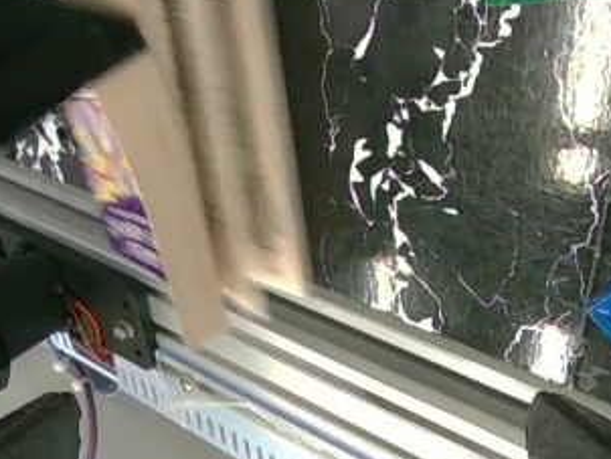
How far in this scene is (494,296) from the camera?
0.32 metres

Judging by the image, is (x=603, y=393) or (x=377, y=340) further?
(x=377, y=340)

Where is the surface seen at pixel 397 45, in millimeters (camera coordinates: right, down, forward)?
(33, -66, 294)

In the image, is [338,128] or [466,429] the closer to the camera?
[338,128]

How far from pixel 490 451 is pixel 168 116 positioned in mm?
209

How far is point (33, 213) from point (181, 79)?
0.26 metres

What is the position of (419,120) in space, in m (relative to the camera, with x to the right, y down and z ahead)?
(0.043, -0.040, 0.303)

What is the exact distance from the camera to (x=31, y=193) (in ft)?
1.75

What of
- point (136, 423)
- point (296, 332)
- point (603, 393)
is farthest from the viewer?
point (136, 423)

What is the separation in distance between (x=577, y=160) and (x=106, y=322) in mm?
356

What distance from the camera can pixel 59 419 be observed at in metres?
0.14

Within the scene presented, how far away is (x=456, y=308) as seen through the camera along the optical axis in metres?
0.33

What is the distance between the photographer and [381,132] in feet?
1.04

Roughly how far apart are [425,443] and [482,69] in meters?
0.20

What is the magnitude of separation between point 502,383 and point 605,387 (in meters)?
0.05

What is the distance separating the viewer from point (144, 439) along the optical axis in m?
0.60

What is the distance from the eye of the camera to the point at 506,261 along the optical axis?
0.30 meters

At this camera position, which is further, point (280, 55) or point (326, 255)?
point (326, 255)

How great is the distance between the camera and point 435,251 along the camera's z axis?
327 millimetres

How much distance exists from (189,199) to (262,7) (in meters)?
0.08

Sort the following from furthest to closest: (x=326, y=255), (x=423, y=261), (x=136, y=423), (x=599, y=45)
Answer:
(x=136, y=423), (x=326, y=255), (x=423, y=261), (x=599, y=45)

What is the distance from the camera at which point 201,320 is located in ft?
1.21

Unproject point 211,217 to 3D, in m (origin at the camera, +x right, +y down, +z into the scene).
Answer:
(-0.039, -0.005, 0.333)
